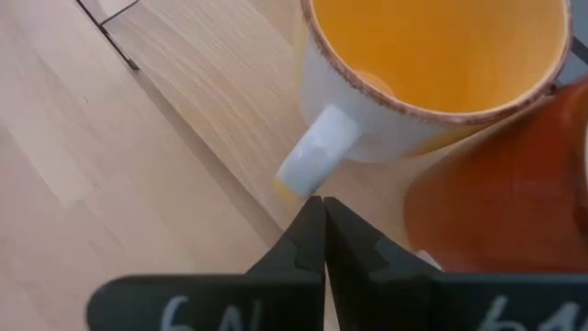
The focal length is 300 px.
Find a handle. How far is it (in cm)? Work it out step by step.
Location: (333, 133)
Endpoints: (290, 189), (348, 114)
Span in the image = √((348 − 290)² + (189 − 114)²) = 95 px
Actual span ≈ 3.5 cm
Depth = focal length × actual span / span in the image = 300 × 3.5 / 95 = 11.1 cm
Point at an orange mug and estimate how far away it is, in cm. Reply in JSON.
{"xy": [497, 201], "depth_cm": 9.0}
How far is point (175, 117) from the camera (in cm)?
22.9
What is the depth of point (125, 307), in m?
0.04
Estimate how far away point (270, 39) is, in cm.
20.2
